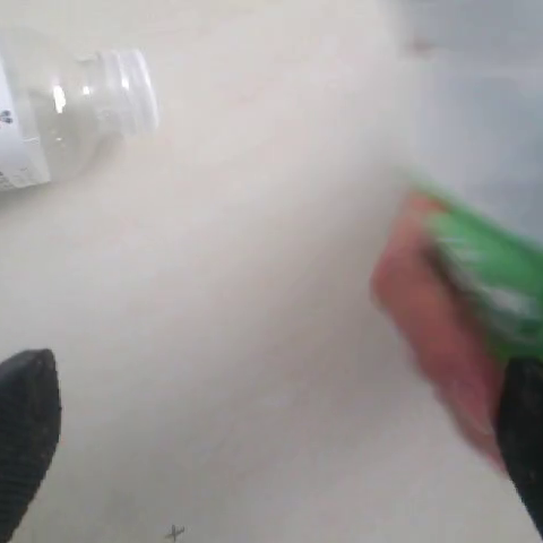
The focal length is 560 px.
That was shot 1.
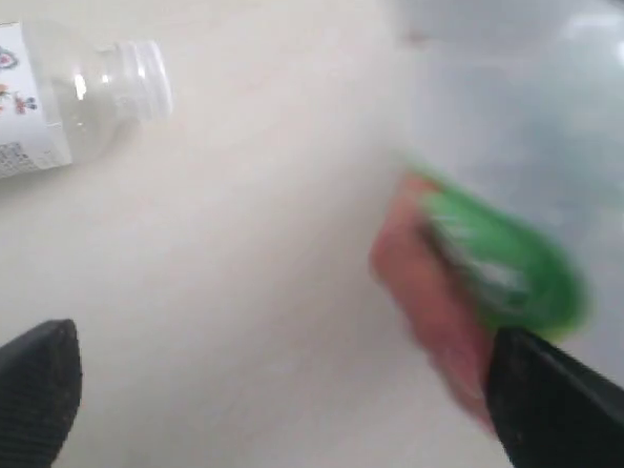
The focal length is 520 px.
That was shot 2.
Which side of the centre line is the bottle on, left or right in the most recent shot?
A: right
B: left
B: left
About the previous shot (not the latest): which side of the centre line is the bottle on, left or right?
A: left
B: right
A: left
